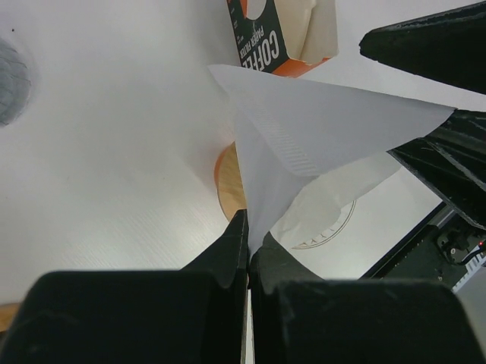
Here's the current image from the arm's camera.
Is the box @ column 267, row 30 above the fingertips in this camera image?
Yes.

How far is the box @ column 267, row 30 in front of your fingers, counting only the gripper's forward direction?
24 centimeters more.

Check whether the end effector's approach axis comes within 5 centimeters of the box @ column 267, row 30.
yes

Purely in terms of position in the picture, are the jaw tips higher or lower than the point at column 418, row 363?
The jaw tips are higher in the picture.

